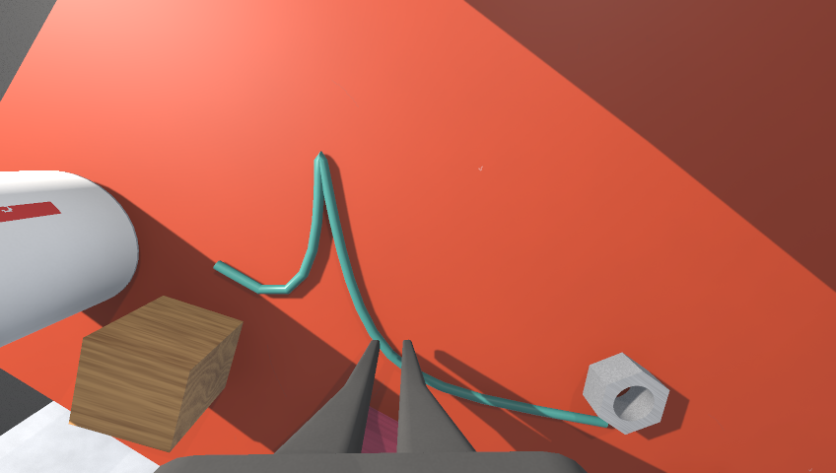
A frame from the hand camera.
Question: TCP to the nut, side/vertical/depth components, in centimeters?
Answer: It's 12.8cm to the right, 3.8cm down and 0.5cm forward.

Question: Required end-effector translation to point (76, 25), in centimeters?
Answer: 13.5cm to the left, 14.7cm up and 0.7cm forward to reach point (76, 25).

Question: Estimate how far the block at pixel (154, 371) sits to the left or right of the gripper tips. Answer in centimeters.
Answer: My estimate is 9.3cm to the left.

Question: how far ahead along the gripper direction is point (387, 0)
Answer in centimeters.
Answer: 0.5cm or so.

